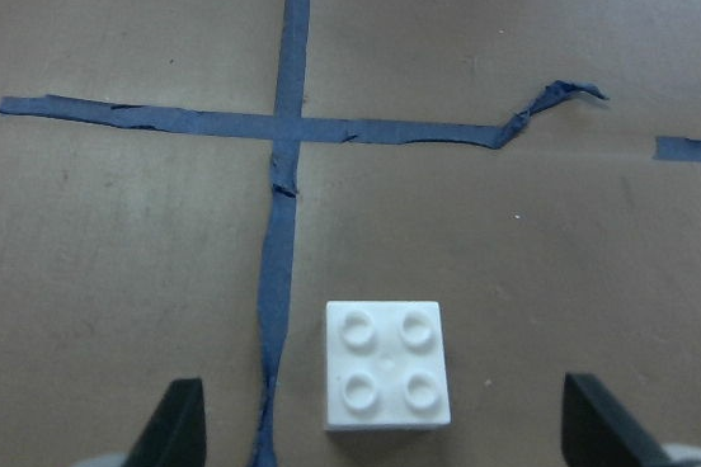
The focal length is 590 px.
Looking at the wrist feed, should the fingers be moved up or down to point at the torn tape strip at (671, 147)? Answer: Go up.
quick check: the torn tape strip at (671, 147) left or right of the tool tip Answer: Hmm, right.
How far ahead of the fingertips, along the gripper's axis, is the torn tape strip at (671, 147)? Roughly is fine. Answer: Around 7 centimetres forward.
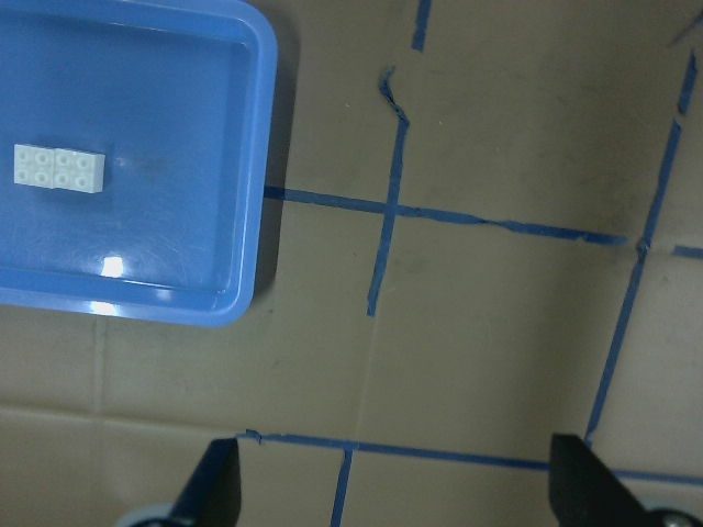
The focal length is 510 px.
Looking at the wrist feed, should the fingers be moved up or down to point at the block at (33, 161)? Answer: Go up.
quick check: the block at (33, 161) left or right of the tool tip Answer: Hmm, left.
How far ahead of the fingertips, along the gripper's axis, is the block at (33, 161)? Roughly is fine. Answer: Around 27 centimetres forward.
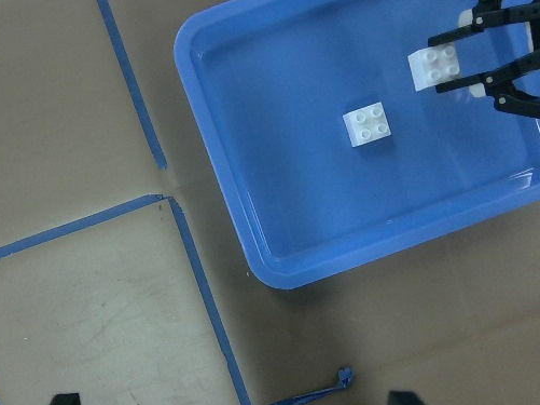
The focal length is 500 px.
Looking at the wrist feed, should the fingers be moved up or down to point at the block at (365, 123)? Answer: Go up.
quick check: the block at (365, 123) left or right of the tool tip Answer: Hmm, right.
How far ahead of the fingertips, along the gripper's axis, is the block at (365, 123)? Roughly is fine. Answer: Around 32 centimetres forward.
